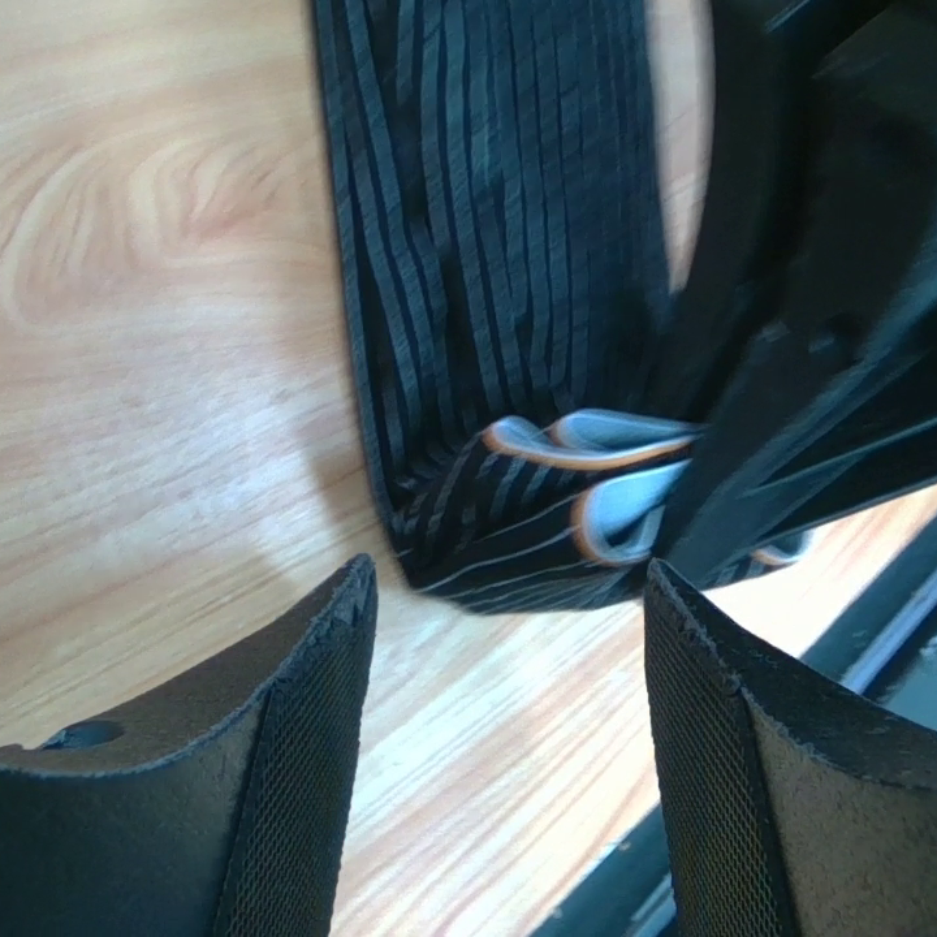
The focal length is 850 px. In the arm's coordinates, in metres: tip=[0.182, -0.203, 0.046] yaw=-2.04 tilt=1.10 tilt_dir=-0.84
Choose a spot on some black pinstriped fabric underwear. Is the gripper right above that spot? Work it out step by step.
Black pinstriped fabric underwear: pixel (486, 93)
Spot straight below the gripper: (461, 582)
Gap right in the picture ≈ 0.014 m
Gap up in the picture ≈ 0.112 m
Picture right, in the arm's axes = (cos(yaw), sin(yaw)) = (cos(-2.04), sin(-2.04)) = (-0.452, -0.892)
Picture up, in the arm's axes = (-sin(yaw), cos(yaw)) = (0.892, -0.452)
Move = gap right * picture right + gap up * picture up = 0.014 * (-0.452, -0.892) + 0.112 * (0.892, -0.452) = (0.094, -0.063) m
Target = tip + move = (0.182, -0.203) + (0.094, -0.063) = (0.276, -0.266) m
Length of the move = sqrt(0.094^2 + (-0.063)^2) = 0.113 m
Lined up (within 0.02 m)? 0.113 >= 0.02, so no
